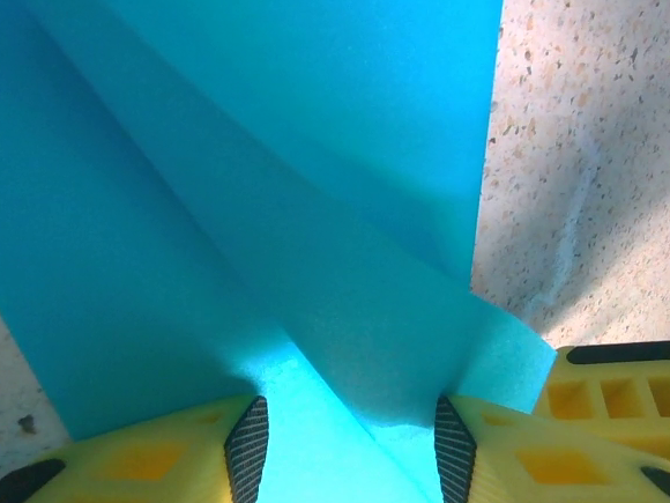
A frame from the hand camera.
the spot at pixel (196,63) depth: 2.4 inches
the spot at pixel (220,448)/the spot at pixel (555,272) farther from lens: the spot at pixel (555,272)
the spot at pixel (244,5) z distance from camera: 2.4 inches
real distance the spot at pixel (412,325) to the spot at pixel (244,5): 3.0 inches
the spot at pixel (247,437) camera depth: 3.2 inches
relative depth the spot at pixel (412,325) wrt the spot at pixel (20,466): 1.6 inches
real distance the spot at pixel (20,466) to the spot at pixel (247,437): 1.3 inches
